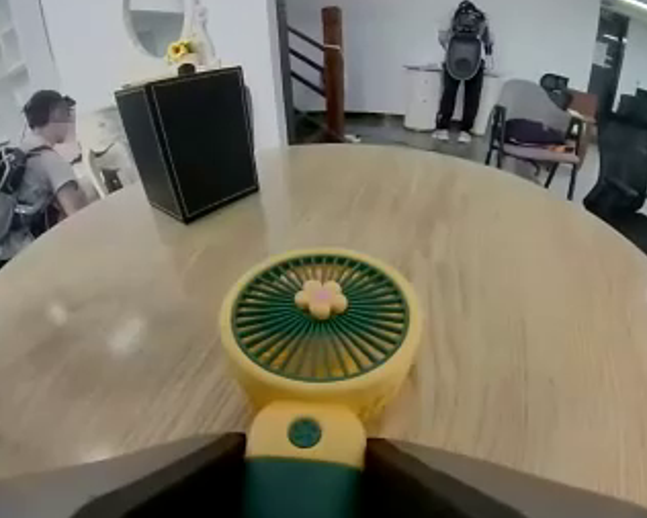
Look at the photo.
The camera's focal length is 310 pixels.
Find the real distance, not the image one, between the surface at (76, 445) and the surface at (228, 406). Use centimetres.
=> 7.3
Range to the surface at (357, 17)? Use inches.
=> 131.0
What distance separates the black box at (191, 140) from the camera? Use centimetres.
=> 23.2
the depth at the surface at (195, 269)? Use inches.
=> 8.0
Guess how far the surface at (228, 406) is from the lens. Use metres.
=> 0.119
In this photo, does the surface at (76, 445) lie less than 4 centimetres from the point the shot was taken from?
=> No
